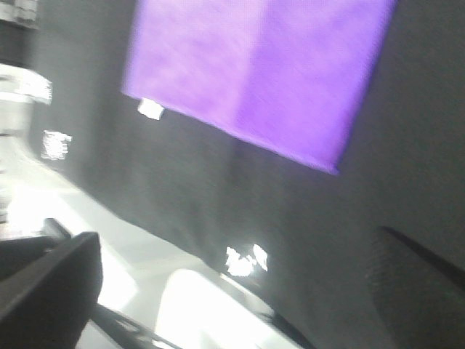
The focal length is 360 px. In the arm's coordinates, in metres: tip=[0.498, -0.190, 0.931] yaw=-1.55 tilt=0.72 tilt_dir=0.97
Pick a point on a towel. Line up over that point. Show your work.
Towel: pixel (254, 73)
Going straight down, the gripper lands at: (372, 210)
Gap right in the picture ≈ -0.106 m
Gap up in the picture ≈ 0.122 m
Picture right, in the arm's axes = (cos(yaw), sin(yaw)) = (cos(-1.55), sin(-1.55)) = (0.021, -1.000)
Picture up, in the arm's axes = (-sin(yaw), cos(yaw)) = (1.000, 0.021)
Move = gap right × picture right + gap up × picture up = -0.106 × (0.021, -1.000) + 0.122 × (1.000, 0.021) = (0.120, 0.109) m
New position = tip + move = (0.498, -0.190) + (0.120, 0.109) = (0.618, -0.081) m
Length of the move = √(0.120² + 0.109²) = 0.162 m
Lined up to begin with (within 0.02 m)? 0.162 ≥ 0.02, so no
